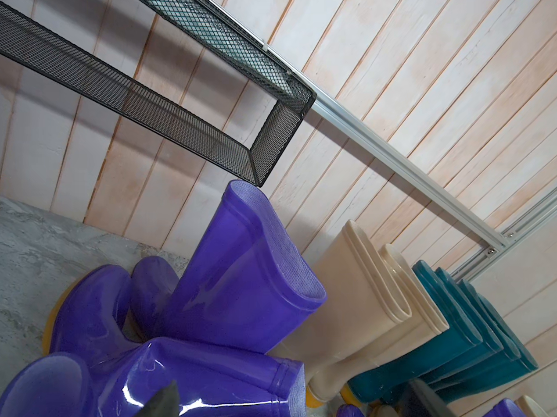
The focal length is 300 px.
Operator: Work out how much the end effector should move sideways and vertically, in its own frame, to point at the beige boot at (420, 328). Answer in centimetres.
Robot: right by 17.8 centimetres, down by 21.3 centimetres
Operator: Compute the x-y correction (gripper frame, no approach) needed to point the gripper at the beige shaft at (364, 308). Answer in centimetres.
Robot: right by 9.4 centimetres, down by 16.9 centimetres
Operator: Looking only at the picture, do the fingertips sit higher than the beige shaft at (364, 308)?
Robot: no
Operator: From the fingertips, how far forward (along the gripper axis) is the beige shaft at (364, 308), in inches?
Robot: approx. 9.1 inches
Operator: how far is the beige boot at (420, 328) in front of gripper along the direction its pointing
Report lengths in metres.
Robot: approx. 0.243 metres
